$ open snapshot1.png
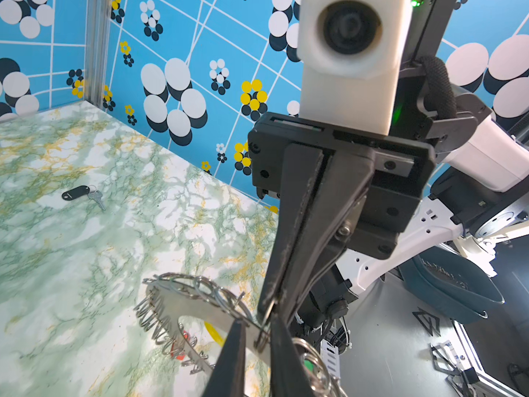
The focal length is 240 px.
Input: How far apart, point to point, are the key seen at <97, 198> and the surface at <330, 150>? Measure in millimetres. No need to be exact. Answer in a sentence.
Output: As the crow flies, the key seen at <97, 198> to the surface at <330, 150> is 520 mm.
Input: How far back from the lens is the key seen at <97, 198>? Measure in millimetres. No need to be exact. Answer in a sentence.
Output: From the lens, the key seen at <97, 198> is about 485 mm away.
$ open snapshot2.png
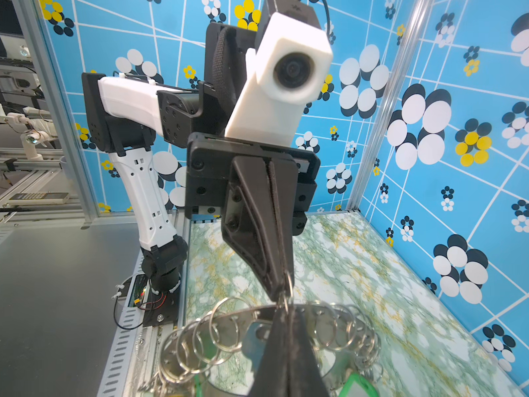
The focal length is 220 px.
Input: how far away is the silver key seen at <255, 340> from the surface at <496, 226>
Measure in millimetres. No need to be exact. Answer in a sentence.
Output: distance from the surface at <496, 226> to the silver key seen at <255, 340> is roughly 736 mm
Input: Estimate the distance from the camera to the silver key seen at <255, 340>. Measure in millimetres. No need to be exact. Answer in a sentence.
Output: Measured from the camera, the silver key seen at <255, 340> is 74 mm away.
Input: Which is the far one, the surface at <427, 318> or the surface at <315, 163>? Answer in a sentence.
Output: Depth comparison of the surface at <427, 318> and the surface at <315, 163>: the farther is the surface at <427, 318>.
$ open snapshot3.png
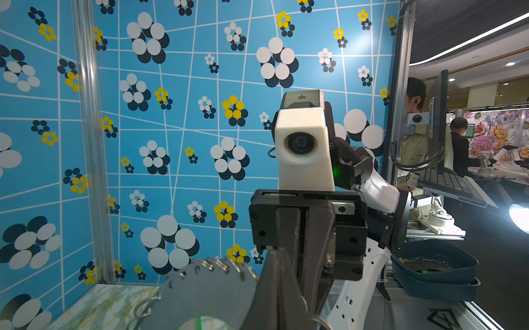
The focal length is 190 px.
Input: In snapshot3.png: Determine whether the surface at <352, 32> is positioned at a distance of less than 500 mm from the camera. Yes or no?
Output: no
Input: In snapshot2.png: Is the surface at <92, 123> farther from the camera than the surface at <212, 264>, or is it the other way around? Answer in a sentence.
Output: Of the pair the surface at <92, 123> and the surface at <212, 264>, the one farther out is the surface at <212, 264>.
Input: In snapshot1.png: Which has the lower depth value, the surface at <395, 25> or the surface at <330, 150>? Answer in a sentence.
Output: Weighing the surface at <395, 25> against the surface at <330, 150> for camera distance, the nearer is the surface at <395, 25>.
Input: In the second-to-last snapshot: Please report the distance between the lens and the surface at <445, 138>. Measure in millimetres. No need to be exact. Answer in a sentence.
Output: In camera coordinates, the surface at <445, 138> has a depth of 621 mm.
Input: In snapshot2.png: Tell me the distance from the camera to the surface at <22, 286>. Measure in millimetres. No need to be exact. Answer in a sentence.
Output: The estimated depth of the surface at <22, 286> from the camera is 574 mm.
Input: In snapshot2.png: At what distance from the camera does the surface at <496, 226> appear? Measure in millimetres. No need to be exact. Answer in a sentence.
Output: The depth at the surface at <496, 226> is 511 mm.
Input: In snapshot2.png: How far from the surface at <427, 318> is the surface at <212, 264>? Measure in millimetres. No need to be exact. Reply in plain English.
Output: Straight-line distance, the surface at <212, 264> to the surface at <427, 318>: 615 mm.
